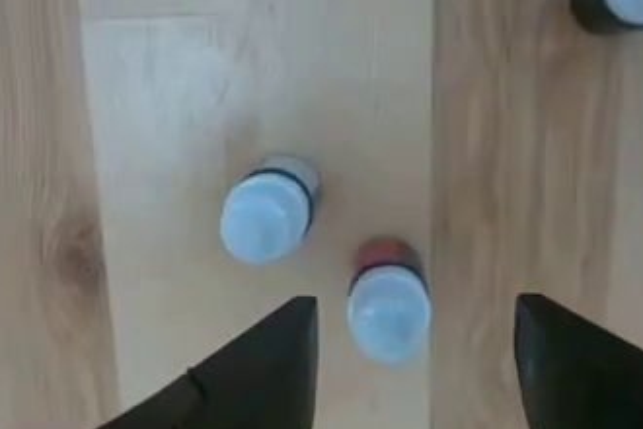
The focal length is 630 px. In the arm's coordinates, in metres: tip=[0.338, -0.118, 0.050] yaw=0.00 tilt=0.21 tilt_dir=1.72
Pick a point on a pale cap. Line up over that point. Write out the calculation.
Pale cap: at (388, 303)
Going straight down, the gripper lands at: (415, 297)
Gap right in the picture ≈ -0.006 m
Gap up in the picture ≈ -0.001 m
Picture right, in the arm's axes = (cos(yaw), sin(yaw)) = (cos(0.00), sin(0.00)) = (1.000, 0.000)
Picture up, in the arm's axes = (-sin(yaw), cos(yaw)) = (0.000, 1.000)
Move = gap right × picture right + gap up × picture up = -0.006 × (1.000, 0.000) + (-0.001) × (0.000, 1.000) = (-0.006, -0.001) m
Target = tip + move = (0.338, -0.118) + (-0.006, -0.001) = (0.332, -0.119) m
Distance to move = √((-0.006)² + (-0.001)²) = 0.006 m
Lined up already (within 0.02 m)? 0.006 < 0.02, so yes
